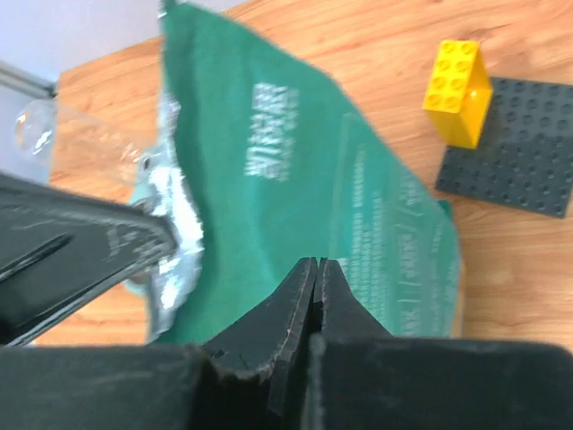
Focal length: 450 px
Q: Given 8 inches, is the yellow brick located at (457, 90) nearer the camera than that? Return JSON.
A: {"value": false}
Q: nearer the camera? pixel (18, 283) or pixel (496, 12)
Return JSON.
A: {"value": "pixel (18, 283)"}
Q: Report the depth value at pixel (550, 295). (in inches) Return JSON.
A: {"value_in": 15.3}
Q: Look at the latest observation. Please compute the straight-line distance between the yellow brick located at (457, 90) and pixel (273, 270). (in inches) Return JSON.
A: {"value_in": 11.1}
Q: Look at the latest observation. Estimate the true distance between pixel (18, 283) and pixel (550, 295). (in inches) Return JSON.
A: {"value_in": 16.1}
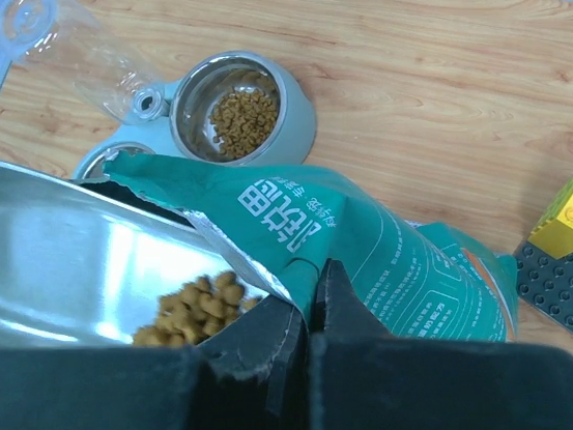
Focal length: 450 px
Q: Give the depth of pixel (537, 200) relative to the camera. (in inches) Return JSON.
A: {"value_in": 16.5}
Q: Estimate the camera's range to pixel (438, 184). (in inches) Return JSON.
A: {"value_in": 17.8}
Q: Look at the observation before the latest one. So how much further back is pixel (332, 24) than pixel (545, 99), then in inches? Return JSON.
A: {"value_in": 6.2}
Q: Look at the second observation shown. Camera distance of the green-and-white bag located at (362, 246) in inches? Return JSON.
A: {"value_in": 5.9}
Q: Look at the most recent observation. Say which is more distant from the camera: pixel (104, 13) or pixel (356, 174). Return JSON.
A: {"value": "pixel (104, 13)"}
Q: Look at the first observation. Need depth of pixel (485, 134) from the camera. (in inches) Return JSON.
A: {"value_in": 17.1}
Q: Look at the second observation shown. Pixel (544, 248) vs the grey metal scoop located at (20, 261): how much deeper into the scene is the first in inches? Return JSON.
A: {"value_in": 8.7}
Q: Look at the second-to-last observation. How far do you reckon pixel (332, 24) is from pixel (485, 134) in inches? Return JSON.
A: {"value_in": 10.0}
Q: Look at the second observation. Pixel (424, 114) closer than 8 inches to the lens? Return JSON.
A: {"value": false}
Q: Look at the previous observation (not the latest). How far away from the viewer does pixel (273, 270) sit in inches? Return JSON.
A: {"value_in": 6.0}
